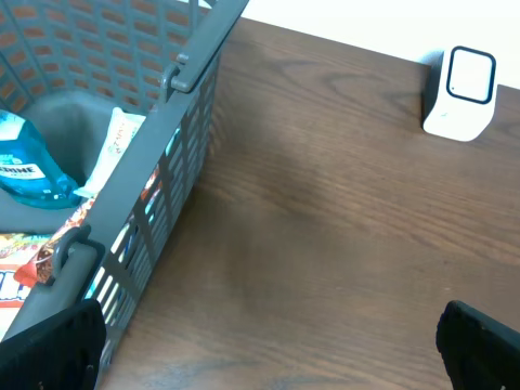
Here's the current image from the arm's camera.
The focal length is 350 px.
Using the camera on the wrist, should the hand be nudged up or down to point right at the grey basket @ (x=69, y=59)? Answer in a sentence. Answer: In the wrist camera image, pointing straight at the grey basket requires the gripper to move up.
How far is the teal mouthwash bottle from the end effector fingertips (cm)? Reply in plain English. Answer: Distance from the fingertips to the teal mouthwash bottle: 29.3 cm.
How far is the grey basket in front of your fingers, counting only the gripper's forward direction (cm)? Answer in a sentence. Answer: The along-axis distance from the fingertips to the grey basket works out to 37.2 cm.
